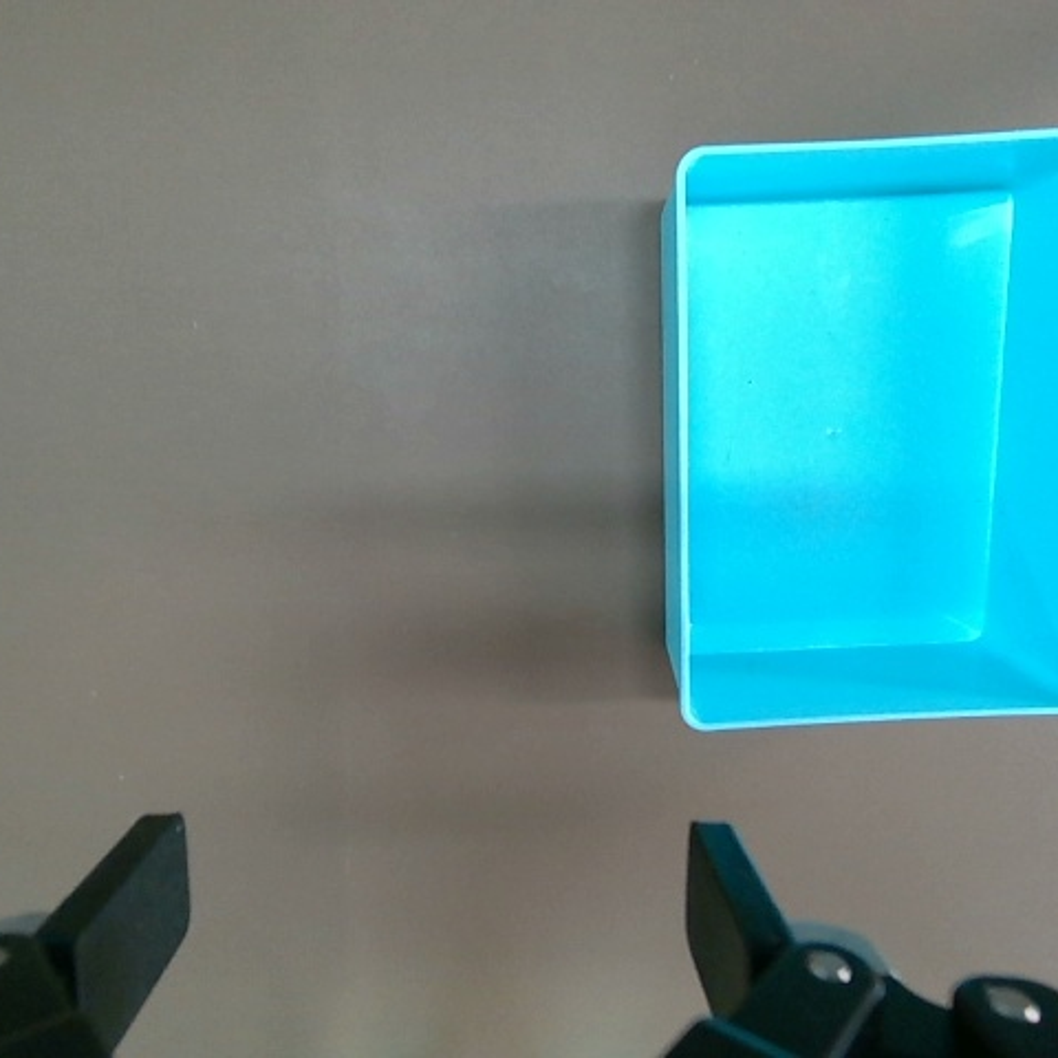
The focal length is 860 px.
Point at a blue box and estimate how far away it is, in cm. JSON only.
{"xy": [900, 314], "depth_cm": 54.7}
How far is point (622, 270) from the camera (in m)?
0.543
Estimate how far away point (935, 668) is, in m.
0.550
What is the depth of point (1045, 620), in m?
0.524
